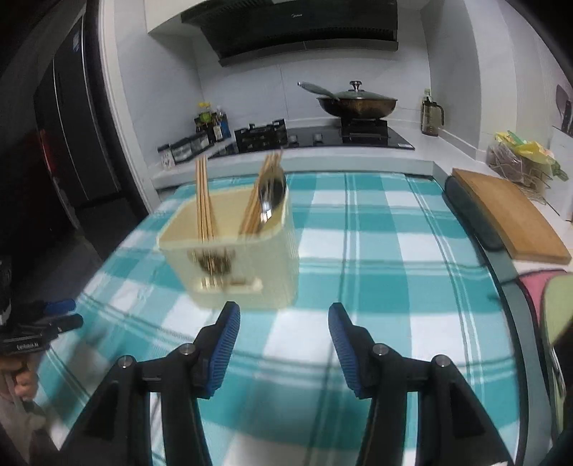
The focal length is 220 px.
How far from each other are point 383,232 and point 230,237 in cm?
27.3

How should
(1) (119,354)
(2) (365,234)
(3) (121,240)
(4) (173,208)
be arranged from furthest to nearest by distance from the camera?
1. (3) (121,240)
2. (4) (173,208)
3. (2) (365,234)
4. (1) (119,354)

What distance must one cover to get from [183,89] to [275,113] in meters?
0.529

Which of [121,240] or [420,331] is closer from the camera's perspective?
[420,331]

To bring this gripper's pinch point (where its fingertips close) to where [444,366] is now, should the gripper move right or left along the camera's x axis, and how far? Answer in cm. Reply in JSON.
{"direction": "right", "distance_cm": 6.2}

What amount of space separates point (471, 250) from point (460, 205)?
11.4 cm

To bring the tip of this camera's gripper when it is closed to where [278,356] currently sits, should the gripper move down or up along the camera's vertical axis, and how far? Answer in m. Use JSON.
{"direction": "down", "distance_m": 0.092}

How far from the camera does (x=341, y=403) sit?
0.182 m

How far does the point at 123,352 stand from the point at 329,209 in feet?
1.584

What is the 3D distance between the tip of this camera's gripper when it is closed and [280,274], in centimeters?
12.1

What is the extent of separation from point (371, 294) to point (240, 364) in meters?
0.196

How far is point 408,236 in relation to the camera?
1.179 ft

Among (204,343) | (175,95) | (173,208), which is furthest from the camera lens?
(175,95)

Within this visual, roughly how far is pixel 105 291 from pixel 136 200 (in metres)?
0.562

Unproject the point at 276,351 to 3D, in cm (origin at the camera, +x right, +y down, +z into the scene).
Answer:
(-0.8, 12.4, 24.5)

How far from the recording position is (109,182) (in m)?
0.772

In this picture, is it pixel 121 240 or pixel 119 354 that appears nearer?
pixel 119 354

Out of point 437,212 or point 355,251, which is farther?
point 437,212

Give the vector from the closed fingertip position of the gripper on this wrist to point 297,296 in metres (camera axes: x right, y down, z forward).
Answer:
(0.020, 0.031, 0.176)

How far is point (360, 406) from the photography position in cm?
17.5

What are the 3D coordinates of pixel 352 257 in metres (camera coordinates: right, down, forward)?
(0.113, 0.015, 0.345)

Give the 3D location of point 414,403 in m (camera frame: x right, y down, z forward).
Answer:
(0.141, 0.165, 0.159)

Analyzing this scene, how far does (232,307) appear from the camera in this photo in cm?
11.2

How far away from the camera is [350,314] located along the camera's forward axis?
10.52 inches

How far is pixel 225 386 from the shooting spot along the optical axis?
0.215 m

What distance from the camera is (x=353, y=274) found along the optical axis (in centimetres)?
31.8

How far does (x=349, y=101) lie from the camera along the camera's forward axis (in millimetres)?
608
